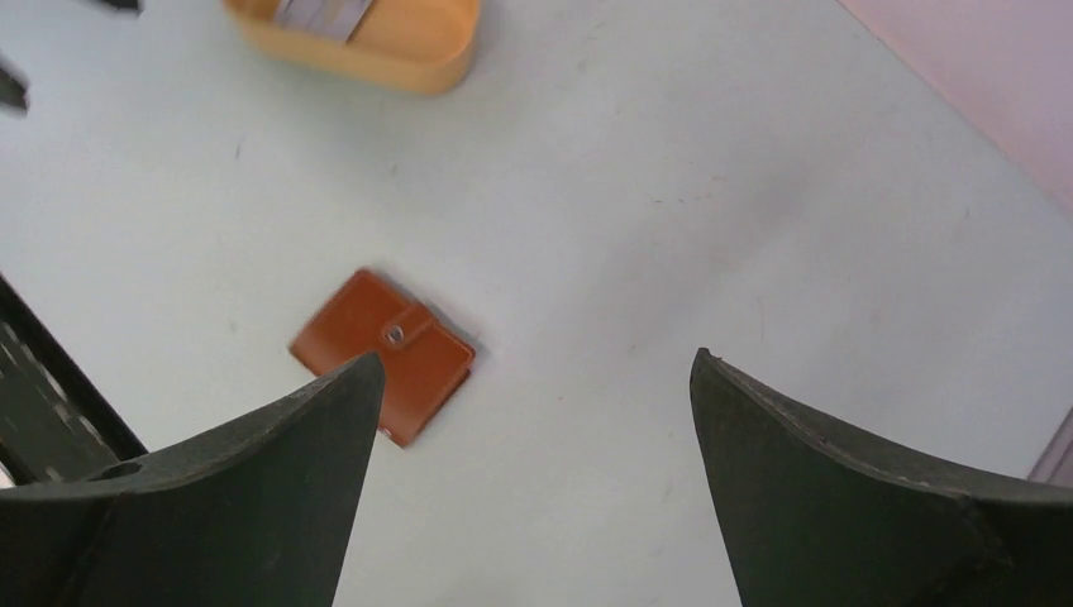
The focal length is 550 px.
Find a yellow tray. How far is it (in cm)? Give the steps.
Pixel: (408, 51)
Opposite edges: (257, 47), (472, 47)
Size in pixels = 472 - 257 = 215 px
Actual size ~ 16.6 cm
Depth = focal length * actual size / size in pixels = 550 * 16.6 / 215 = 42.5 cm
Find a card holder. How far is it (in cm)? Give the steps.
Pixel: (370, 319)
Opposite edges: (327, 304), (444, 402)
Size in pixels = sqrt((444 - 327)**2 + (402 - 304)**2) = 153 px
Actual size ~ 10.4 cm
Depth = focal length * actual size / size in pixels = 550 * 10.4 / 153 = 37.4 cm
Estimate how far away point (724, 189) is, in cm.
46.0
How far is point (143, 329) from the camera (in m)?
0.37
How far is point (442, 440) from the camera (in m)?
0.38
